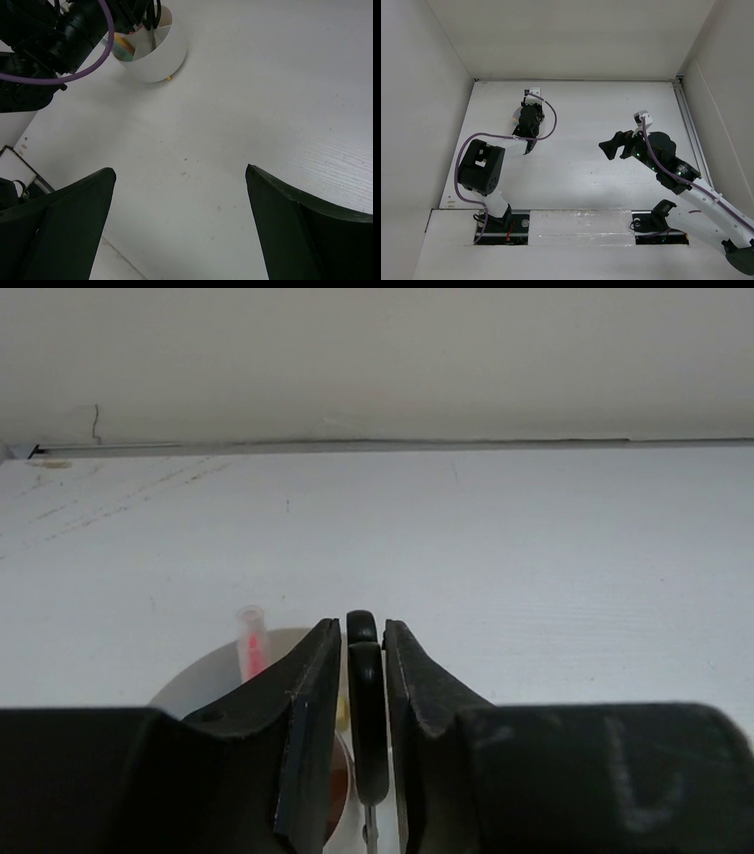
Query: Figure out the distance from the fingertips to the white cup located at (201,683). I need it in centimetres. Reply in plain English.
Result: The distance from the fingertips to the white cup located at (201,683) is 11.0 centimetres.
